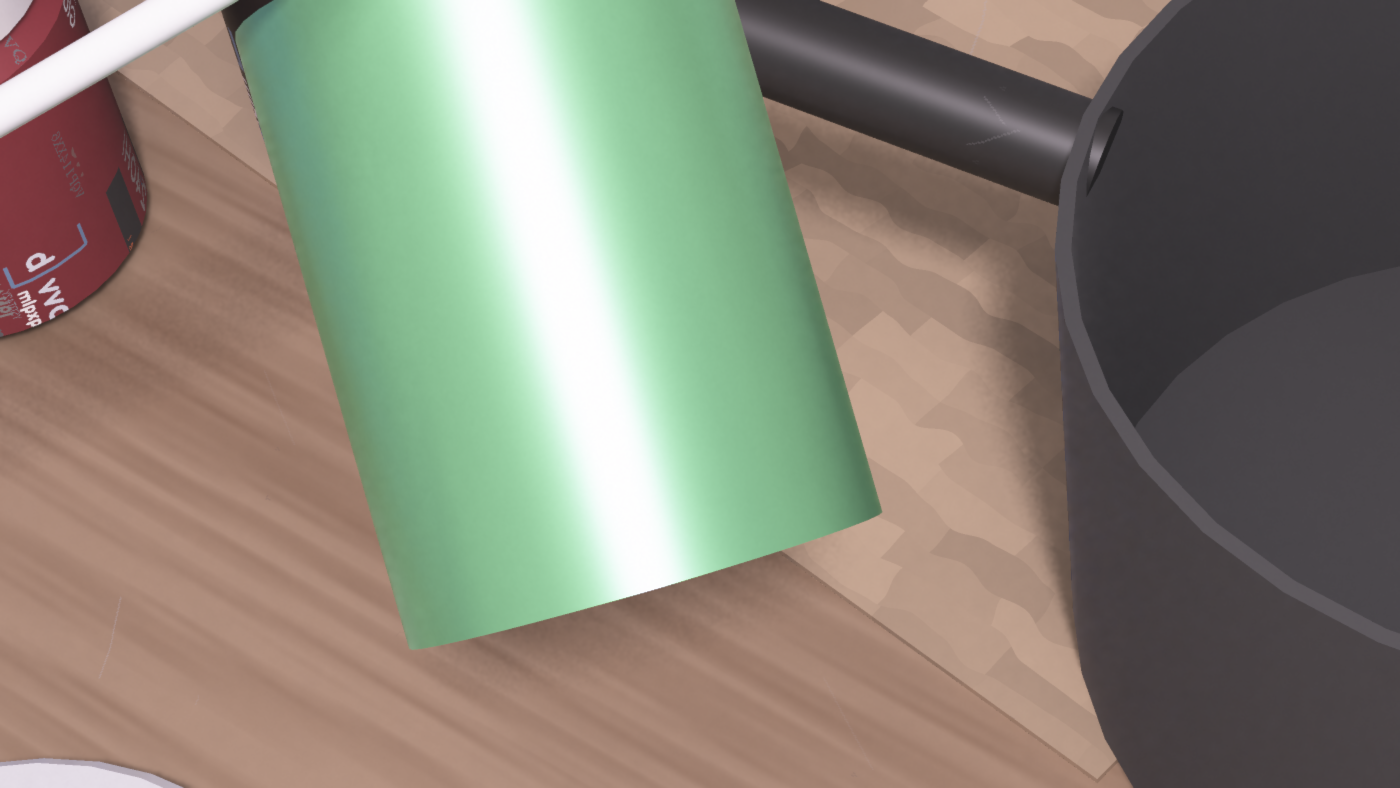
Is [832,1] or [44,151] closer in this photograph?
[44,151]

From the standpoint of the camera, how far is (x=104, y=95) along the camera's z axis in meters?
0.663

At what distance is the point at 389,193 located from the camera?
1.224 feet

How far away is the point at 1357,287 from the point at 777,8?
0.176 meters

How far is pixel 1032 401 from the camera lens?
0.629 m

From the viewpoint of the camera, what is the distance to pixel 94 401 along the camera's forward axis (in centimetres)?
66.1

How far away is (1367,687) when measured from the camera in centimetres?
45.5

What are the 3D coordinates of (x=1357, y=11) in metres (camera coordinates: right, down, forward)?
(0.137, -0.080, 0.573)

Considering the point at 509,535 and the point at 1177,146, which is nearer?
the point at 509,535

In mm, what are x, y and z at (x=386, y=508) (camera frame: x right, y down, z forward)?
(-44, 16, 387)

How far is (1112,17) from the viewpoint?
2.311ft

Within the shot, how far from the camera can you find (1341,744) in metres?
0.474

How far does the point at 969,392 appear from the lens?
2.074 feet

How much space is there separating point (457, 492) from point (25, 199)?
0.303 meters

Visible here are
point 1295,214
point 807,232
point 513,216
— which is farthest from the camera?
point 807,232

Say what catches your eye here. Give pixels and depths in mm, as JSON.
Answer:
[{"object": "mug", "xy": [555, 296], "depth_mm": 368}]

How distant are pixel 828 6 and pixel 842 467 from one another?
175 mm

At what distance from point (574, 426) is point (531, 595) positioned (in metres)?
0.024
